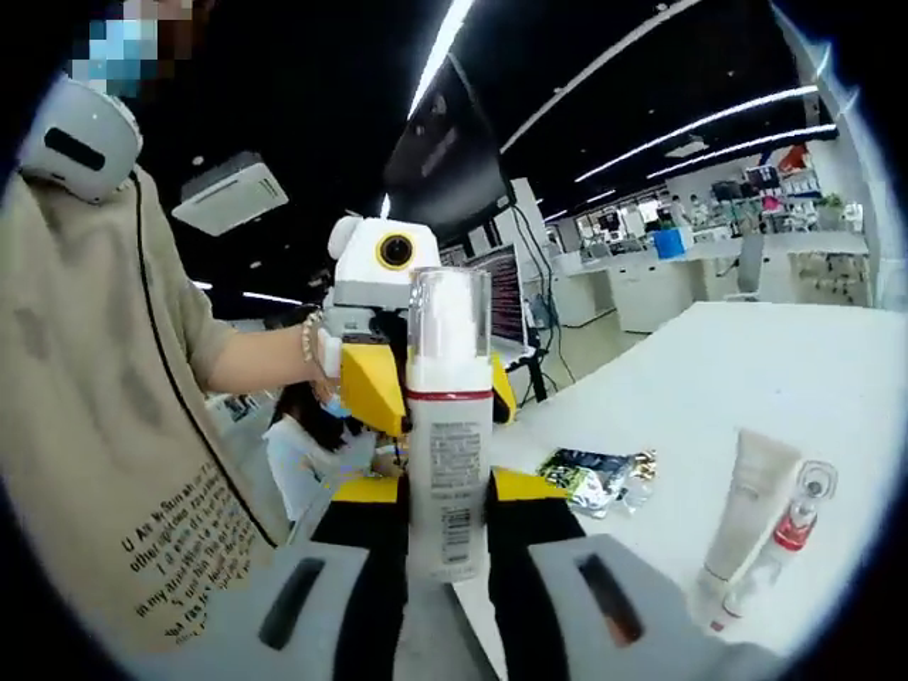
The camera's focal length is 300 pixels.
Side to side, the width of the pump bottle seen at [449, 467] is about 27 millimeters.
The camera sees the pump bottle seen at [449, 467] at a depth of 92 millimeters.
